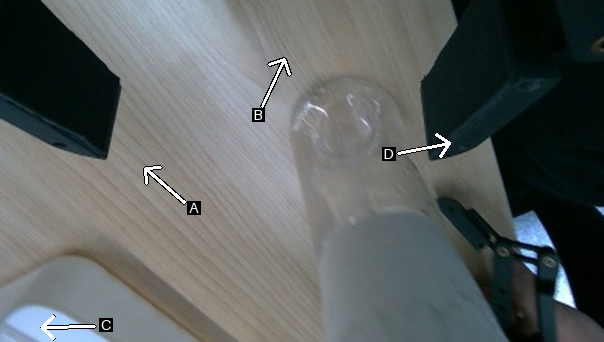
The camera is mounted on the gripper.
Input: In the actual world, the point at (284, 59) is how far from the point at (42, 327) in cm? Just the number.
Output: 26.9
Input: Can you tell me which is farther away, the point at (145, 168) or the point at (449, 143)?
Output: point at (145, 168)
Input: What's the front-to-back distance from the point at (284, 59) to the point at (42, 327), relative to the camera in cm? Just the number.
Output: 8.0
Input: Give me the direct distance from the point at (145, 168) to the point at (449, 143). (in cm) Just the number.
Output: 18.5
